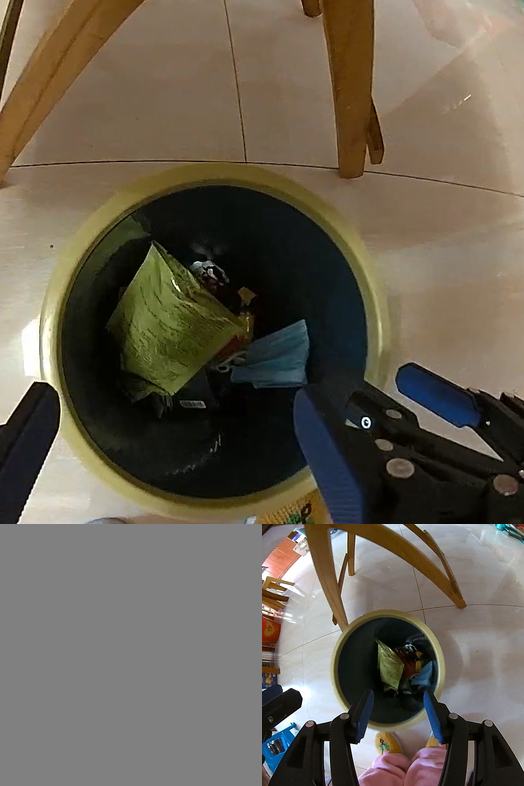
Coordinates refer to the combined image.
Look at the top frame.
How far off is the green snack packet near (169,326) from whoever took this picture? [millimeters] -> 372 millimeters
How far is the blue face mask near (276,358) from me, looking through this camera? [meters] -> 0.387 meters
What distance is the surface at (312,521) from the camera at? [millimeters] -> 447 millimeters
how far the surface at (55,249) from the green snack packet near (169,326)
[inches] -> 8.0 inches
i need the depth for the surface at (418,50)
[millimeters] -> 724 millimeters
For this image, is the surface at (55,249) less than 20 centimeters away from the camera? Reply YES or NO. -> NO
